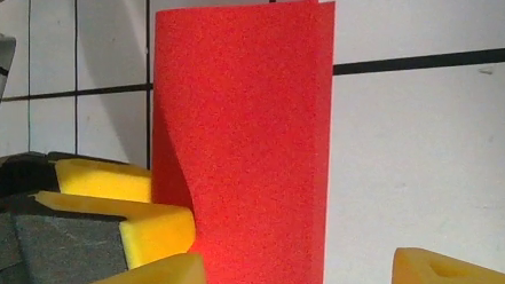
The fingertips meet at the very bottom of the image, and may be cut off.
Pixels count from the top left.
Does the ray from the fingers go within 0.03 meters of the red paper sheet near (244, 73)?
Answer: yes
